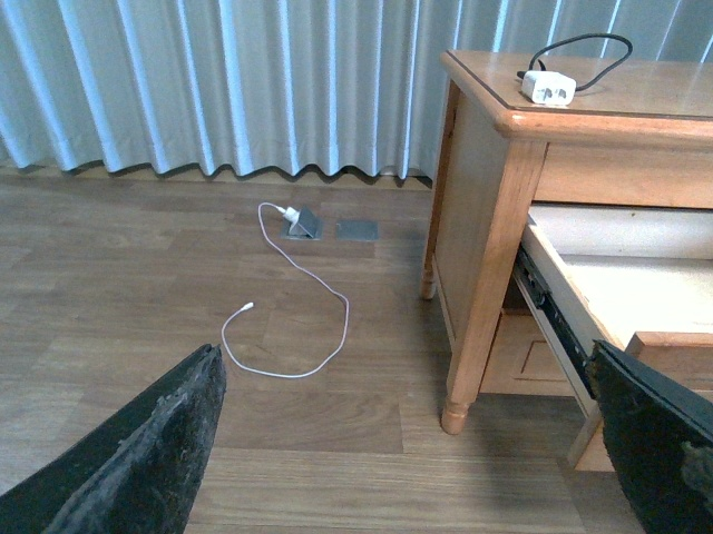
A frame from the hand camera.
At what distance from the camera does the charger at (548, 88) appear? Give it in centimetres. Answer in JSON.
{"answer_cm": 42}
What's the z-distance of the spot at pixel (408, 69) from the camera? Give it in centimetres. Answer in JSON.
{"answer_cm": 139}
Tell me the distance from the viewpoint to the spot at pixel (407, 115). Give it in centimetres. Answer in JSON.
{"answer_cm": 147}
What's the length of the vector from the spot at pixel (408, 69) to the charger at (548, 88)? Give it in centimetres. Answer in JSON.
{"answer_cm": 108}
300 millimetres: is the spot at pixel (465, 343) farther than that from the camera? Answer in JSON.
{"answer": true}
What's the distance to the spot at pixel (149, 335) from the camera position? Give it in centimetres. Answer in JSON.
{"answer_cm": 91}
